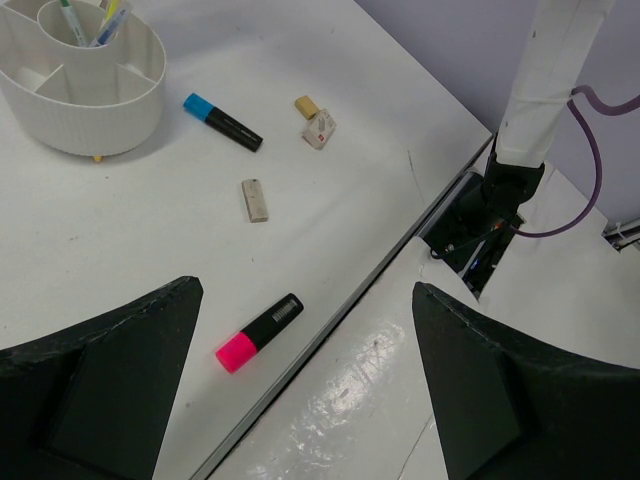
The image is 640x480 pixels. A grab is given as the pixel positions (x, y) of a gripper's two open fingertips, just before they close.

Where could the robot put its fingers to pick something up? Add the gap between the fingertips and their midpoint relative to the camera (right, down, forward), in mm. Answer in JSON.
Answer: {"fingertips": [[293, 115], [342, 131]], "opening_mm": 76, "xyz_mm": [-2, -173, 567]}

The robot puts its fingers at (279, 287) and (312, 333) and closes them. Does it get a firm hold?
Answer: No

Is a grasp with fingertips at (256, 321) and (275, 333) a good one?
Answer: No

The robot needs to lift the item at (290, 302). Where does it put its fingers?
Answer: [[246, 312], [277, 349]]

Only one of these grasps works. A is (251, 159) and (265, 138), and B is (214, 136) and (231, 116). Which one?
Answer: B

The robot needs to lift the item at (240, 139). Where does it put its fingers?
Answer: [[205, 141], [238, 112]]

